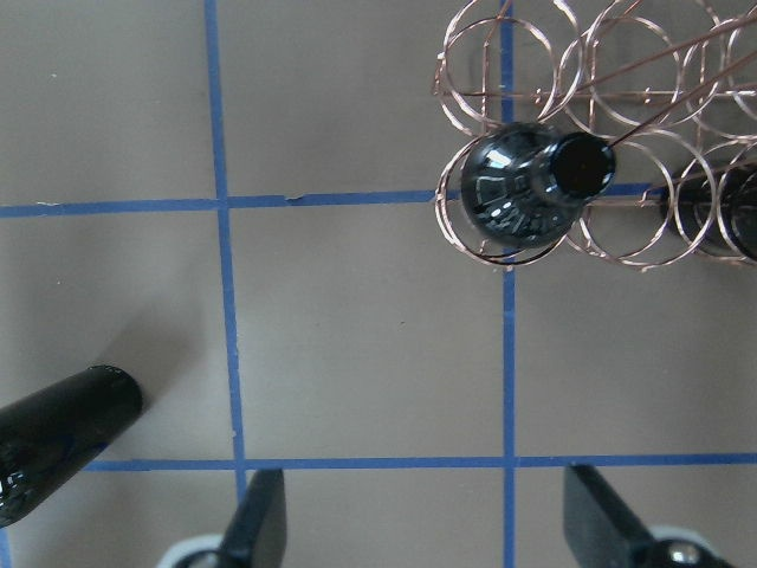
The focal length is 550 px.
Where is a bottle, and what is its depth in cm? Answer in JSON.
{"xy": [532, 176], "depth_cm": 22.8}
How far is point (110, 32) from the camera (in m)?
0.46
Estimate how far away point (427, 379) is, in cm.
48.3
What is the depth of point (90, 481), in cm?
51.2
